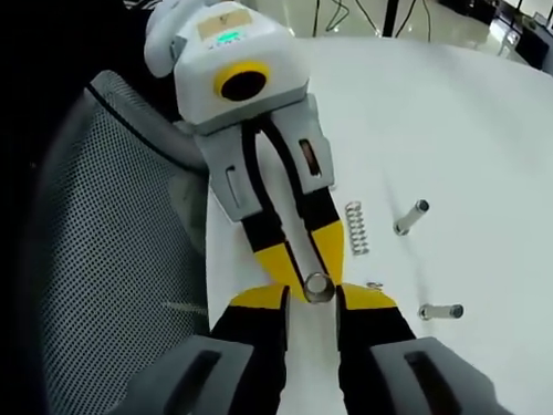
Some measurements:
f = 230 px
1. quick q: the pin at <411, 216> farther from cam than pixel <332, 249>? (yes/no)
Yes.
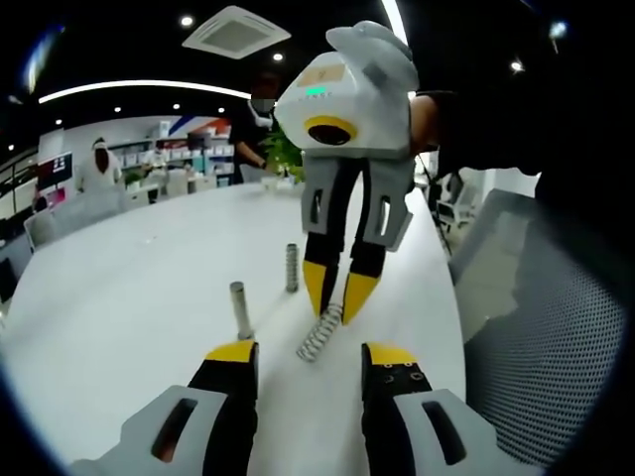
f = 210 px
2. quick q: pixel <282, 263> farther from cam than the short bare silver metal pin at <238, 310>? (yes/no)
Yes.
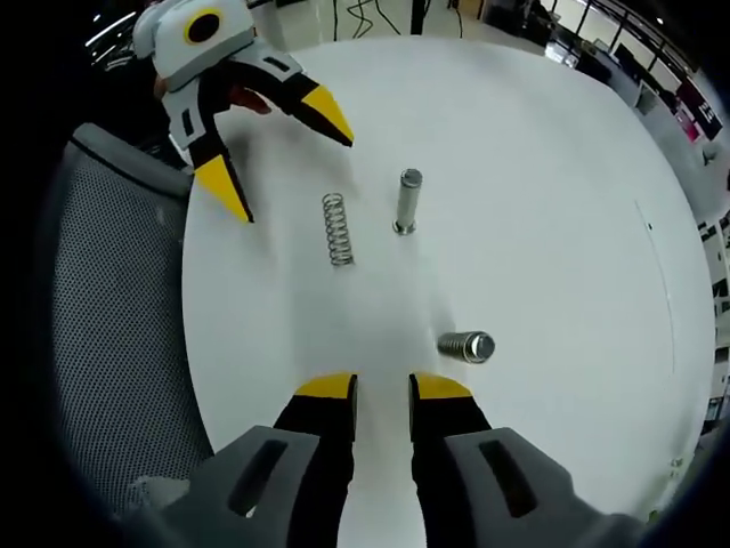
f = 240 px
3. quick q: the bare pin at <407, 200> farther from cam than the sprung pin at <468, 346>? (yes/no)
Yes.
